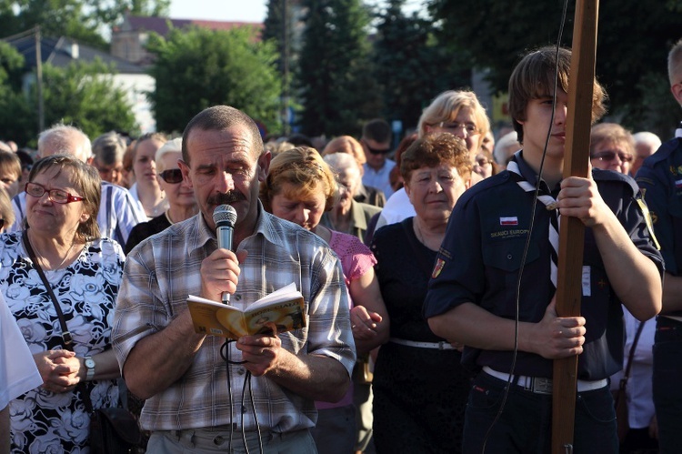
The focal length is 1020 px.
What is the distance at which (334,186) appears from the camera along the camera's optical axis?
18.6 ft

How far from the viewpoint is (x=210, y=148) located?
11.7 feet

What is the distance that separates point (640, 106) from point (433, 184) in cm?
2021

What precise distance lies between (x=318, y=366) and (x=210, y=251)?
0.56 m

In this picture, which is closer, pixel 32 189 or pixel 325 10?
pixel 32 189

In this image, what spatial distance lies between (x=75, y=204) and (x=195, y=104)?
5694 cm

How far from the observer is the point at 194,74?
201 ft

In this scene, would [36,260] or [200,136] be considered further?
[36,260]

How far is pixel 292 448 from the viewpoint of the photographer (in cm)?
365

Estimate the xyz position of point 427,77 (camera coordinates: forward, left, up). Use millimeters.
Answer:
(56250, -4793, 8230)

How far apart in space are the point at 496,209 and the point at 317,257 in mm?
706

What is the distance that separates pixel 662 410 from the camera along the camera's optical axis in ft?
15.5

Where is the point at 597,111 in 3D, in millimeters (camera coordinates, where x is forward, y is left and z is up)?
(4090, -1031, 463)

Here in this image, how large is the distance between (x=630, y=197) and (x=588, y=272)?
1.17ft

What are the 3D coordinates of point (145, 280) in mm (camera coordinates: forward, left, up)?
(3590, 687, -189)

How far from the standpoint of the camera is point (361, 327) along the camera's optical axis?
5.09 m

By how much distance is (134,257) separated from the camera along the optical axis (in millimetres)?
3627

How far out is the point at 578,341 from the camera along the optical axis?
11.9 feet

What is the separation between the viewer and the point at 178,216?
253 inches

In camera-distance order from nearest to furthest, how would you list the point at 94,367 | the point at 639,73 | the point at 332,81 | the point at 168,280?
the point at 168,280
the point at 94,367
the point at 639,73
the point at 332,81

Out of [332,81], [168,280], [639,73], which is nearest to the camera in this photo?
[168,280]

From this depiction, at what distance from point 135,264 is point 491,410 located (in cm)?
144

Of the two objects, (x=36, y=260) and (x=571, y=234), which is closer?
(x=571, y=234)
